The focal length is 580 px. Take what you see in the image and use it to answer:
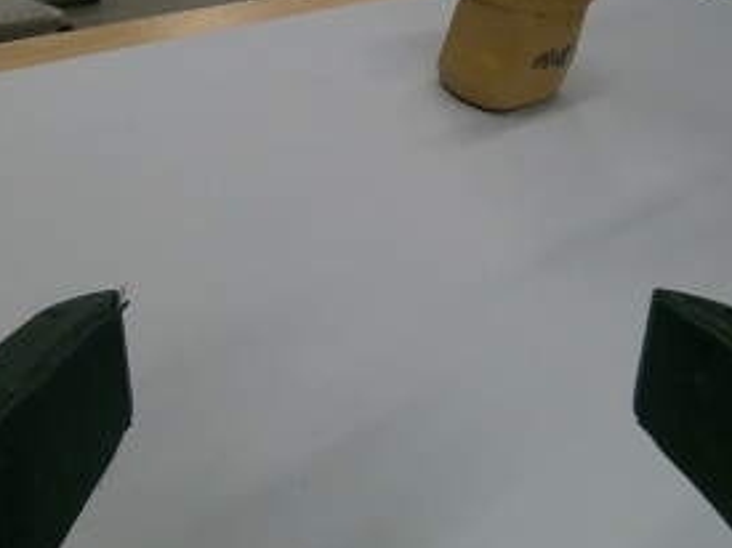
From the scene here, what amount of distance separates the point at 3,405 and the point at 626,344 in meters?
0.227

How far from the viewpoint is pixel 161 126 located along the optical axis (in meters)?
0.316

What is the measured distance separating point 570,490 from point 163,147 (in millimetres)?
247

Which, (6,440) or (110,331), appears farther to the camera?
(110,331)

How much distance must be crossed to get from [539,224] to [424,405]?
0.407 ft

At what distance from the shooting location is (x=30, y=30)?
1.578 m

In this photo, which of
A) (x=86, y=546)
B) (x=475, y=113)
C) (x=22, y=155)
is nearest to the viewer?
(x=86, y=546)

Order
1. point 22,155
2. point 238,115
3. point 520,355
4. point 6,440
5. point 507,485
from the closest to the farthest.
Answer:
point 6,440 → point 507,485 → point 520,355 → point 22,155 → point 238,115

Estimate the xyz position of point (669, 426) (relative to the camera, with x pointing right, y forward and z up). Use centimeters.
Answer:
(4.6, 9.1, -2.3)

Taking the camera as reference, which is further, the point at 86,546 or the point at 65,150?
the point at 65,150

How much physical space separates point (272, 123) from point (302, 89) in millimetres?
46

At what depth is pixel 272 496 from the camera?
174 mm

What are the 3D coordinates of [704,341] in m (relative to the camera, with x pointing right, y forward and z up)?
(0.047, 0.084, -0.010)

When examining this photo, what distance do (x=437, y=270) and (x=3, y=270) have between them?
0.182 meters

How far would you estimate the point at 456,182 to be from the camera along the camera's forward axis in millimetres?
304

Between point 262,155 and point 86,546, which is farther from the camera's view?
point 262,155

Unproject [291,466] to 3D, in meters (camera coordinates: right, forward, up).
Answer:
(-0.024, 0.181, -0.061)

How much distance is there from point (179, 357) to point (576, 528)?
0.142 metres

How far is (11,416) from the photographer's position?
6.0 cm

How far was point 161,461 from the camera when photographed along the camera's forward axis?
0.177 meters

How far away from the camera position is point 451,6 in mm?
485

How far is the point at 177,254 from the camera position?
9.64 inches

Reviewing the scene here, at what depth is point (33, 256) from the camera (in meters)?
0.234
